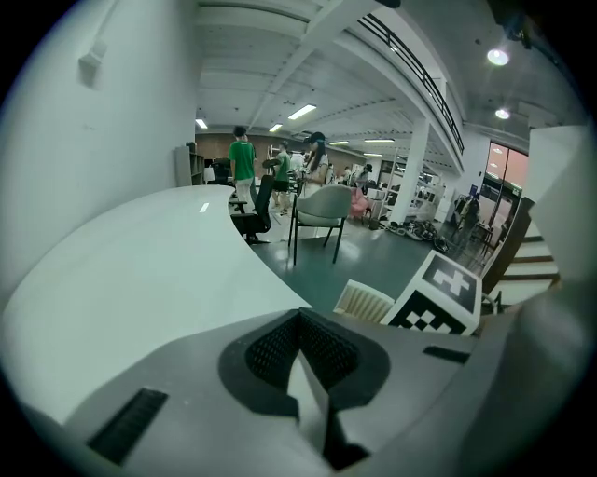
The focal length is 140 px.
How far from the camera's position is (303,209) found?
112.8 centimetres

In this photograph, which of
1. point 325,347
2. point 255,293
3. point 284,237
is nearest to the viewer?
point 325,347

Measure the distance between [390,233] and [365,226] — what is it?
2.514 feet

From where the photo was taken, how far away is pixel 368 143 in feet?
14.532

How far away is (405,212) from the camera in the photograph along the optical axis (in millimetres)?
2539

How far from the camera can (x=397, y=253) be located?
1.792 meters

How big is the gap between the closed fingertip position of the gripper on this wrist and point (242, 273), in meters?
0.085

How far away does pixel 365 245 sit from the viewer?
191.0 cm

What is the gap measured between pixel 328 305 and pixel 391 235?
2.181m

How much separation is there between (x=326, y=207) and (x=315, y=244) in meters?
0.786

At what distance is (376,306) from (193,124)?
8.270ft

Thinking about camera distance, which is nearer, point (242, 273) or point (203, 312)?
point (203, 312)

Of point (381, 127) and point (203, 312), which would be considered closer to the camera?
point (203, 312)

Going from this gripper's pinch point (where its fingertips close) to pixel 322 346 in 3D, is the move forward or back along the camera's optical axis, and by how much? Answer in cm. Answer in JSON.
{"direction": "back", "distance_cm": 3.1}

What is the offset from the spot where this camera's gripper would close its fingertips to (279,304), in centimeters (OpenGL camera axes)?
(-2.5, -0.7, -1.6)

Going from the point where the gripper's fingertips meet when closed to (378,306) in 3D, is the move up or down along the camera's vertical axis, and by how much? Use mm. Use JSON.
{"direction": "down", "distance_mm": 71}

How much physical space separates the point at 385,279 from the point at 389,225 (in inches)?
68.63

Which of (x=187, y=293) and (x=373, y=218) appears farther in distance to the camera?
(x=373, y=218)

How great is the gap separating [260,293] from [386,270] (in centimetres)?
169.3

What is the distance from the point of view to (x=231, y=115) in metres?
3.357

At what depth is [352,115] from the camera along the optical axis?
2.909 meters

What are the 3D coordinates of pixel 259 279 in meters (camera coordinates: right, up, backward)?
(-0.041, -0.043, -0.151)

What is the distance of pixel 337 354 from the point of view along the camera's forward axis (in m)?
0.069

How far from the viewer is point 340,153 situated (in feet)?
15.876

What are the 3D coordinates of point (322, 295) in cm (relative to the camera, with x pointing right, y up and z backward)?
(20.0, -44.5, -107.1)

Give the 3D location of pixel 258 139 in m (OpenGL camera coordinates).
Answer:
(-1.513, 4.001, -4.781)

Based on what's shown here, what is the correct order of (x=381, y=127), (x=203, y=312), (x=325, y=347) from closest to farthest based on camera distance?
(x=325, y=347)
(x=203, y=312)
(x=381, y=127)
